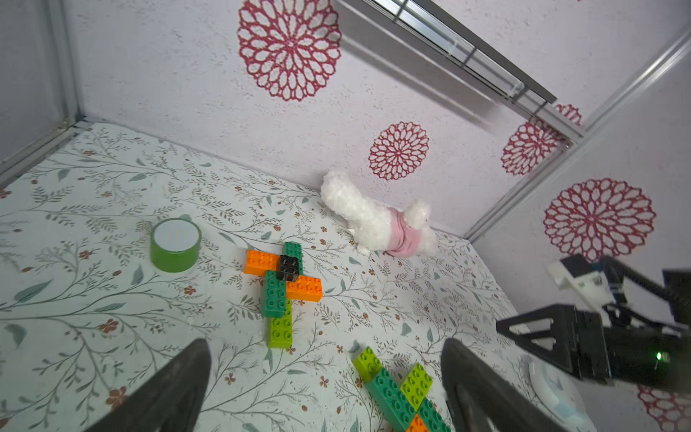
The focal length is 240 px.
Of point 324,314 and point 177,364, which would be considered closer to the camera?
point 177,364

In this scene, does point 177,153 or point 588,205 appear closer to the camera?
point 177,153

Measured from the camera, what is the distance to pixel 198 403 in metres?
0.085

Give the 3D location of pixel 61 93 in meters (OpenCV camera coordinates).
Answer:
(-0.517, -0.218, 0.466)

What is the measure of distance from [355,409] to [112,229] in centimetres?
42.9

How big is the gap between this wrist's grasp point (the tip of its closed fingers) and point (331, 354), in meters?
0.320

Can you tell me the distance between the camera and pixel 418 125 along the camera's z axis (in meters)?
0.625

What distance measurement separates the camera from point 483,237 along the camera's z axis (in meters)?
0.863

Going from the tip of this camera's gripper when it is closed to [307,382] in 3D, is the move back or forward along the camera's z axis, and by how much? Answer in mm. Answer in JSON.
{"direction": "forward", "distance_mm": 239}

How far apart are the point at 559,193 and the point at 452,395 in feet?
2.911

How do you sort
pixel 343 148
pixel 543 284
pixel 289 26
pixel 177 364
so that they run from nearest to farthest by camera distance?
pixel 177 364, pixel 289 26, pixel 343 148, pixel 543 284

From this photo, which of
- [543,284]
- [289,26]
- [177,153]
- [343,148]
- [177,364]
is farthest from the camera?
[543,284]

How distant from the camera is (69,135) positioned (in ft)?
1.432

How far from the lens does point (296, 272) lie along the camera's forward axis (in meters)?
0.383

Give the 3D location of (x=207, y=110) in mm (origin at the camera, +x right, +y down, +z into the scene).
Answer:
(-266, -214, 535)

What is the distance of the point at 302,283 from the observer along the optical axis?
0.396m

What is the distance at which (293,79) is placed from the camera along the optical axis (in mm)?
519

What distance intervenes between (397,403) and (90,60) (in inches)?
29.73

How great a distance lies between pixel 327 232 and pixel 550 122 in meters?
0.613

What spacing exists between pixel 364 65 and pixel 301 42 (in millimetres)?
139

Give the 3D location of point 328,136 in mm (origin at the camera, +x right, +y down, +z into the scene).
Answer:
(-1, -182, 611)

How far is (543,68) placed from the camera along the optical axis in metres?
0.565

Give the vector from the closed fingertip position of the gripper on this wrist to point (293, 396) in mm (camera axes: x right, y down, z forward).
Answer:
(-46, 174, 221)

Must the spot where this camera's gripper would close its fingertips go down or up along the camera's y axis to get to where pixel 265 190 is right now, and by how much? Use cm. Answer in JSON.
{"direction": "up", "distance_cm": 10.1}

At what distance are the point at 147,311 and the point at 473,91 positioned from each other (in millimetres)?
756

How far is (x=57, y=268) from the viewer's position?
0.300m

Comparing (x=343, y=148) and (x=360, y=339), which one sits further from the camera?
(x=343, y=148)
